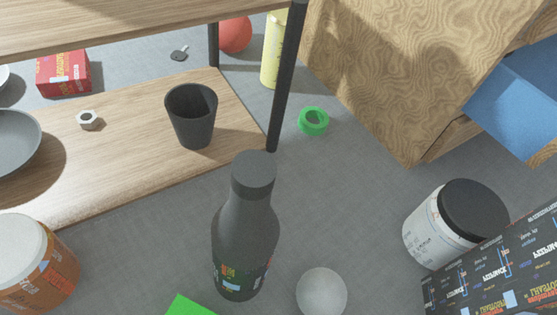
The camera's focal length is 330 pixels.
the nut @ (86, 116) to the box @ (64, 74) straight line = 8.5cm
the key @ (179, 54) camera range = 61.5cm
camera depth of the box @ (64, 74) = 51.3cm
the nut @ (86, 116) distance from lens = 49.1cm
